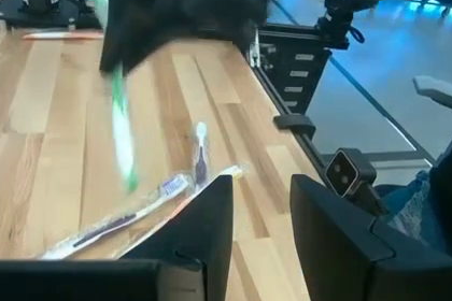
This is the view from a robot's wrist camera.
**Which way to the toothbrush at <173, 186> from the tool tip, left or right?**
Left.

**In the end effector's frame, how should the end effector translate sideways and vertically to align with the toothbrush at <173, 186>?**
0.075 meters left / 0.128 meters down.

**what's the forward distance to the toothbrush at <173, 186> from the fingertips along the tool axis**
Roughly 0.229 meters.

